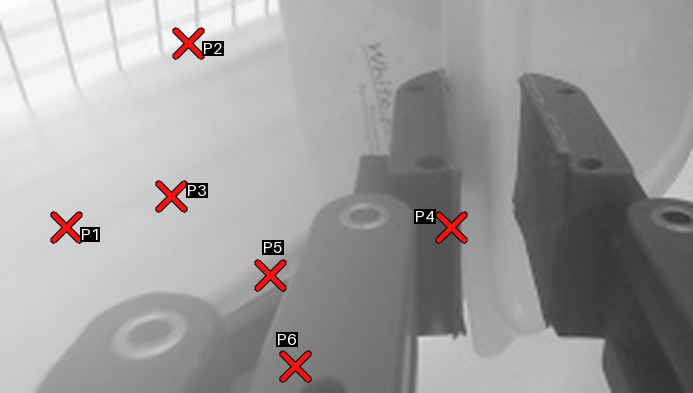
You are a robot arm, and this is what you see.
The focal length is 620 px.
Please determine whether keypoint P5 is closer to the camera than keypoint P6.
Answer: nope
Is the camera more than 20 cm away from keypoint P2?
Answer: yep
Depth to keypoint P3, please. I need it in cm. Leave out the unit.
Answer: 32
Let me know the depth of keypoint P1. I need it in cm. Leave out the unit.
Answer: 31
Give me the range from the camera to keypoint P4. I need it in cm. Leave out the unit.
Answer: 8
